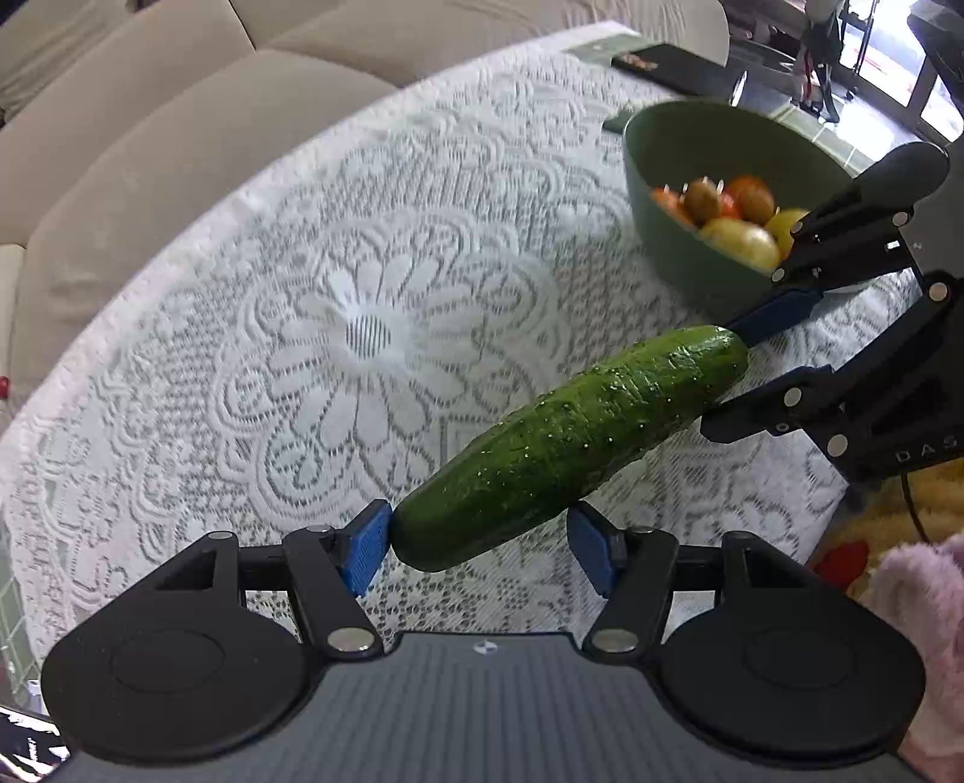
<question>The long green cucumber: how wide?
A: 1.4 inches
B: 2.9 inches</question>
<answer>A: 1.4 inches</answer>
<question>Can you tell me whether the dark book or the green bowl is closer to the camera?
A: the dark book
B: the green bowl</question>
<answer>B: the green bowl</answer>
